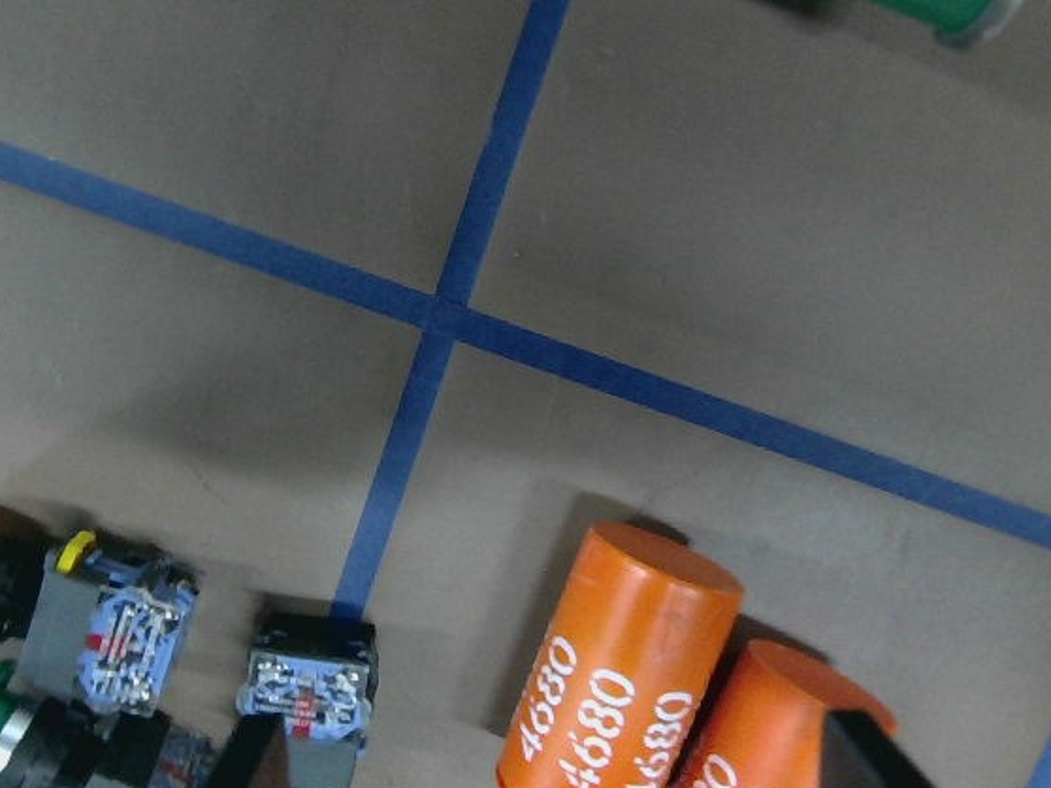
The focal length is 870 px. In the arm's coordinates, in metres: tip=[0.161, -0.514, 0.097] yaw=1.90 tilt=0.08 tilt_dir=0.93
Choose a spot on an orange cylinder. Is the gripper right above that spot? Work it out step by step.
Orange cylinder: at (646, 613)
Going straight down, the gripper lands at: (515, 538)
Offset right in the image ≈ 0.030 m
Offset up in the image ≈ -0.007 m
Image right, in the arm's axes = (cos(yaw), sin(yaw)) = (cos(1.90), sin(1.90)) = (-0.323, 0.946)
Image up, in the arm's axes = (-sin(yaw), cos(yaw)) = (-0.946, -0.323)
Move = offset right * image right + offset up * image up = 0.030 * (-0.323, 0.946) + (-0.007) * (-0.946, -0.323) = (-0.003, 0.031) m
Target = tip + move = (0.161, -0.514) + (-0.003, 0.031) = (0.158, -0.483) m
Distance to move = sqrt((-0.003)^2 + 0.031^2) = 0.031 m
Lined up (within 0.02 m)? 0.031 >= 0.02, so no
